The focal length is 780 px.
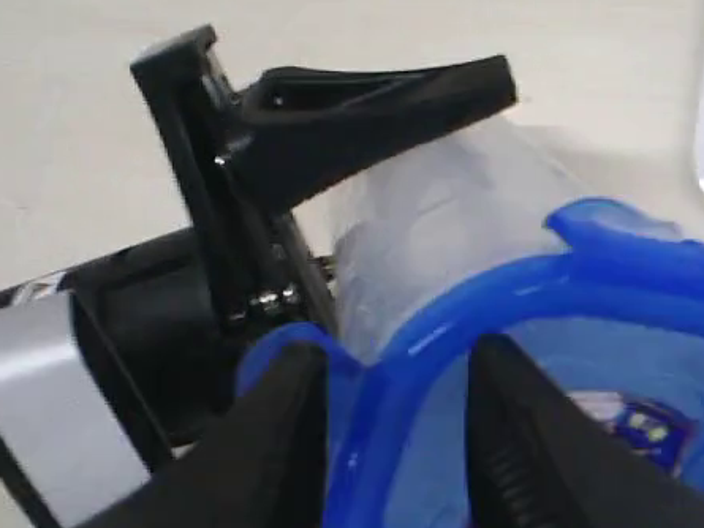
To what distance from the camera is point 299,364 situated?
0.347 feet

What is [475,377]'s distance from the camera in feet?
0.356

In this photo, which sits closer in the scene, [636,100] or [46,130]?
[636,100]

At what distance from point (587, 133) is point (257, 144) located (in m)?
0.162

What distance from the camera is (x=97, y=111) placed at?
0.457 metres

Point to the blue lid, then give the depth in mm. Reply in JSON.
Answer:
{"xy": [608, 342], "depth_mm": 128}

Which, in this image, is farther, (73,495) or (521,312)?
(73,495)

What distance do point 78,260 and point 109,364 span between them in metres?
0.283

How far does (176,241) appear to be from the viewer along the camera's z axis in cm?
22.5

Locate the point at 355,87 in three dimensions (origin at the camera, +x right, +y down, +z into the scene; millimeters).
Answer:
(1, -50, 218)

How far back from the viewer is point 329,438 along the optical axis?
0.134 metres

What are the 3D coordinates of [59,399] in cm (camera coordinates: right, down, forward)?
(-6.5, 3.0, 17.8)

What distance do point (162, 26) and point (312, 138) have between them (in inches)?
10.73

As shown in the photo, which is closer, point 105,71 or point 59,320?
point 59,320

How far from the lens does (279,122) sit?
0.203 meters

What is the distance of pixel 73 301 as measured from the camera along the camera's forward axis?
0.187m

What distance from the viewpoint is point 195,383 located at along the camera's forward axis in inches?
8.45

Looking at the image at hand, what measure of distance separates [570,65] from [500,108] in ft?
0.418
